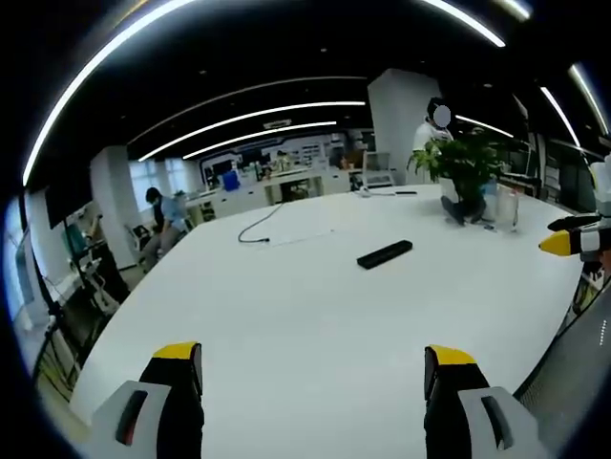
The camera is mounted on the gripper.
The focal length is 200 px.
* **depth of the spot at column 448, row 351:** 8 centimetres.
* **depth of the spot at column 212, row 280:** 45 centimetres.
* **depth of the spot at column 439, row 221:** 57 centimetres.
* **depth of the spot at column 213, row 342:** 27 centimetres.
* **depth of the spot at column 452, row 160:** 55 centimetres.
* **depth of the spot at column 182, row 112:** 248 centimetres.
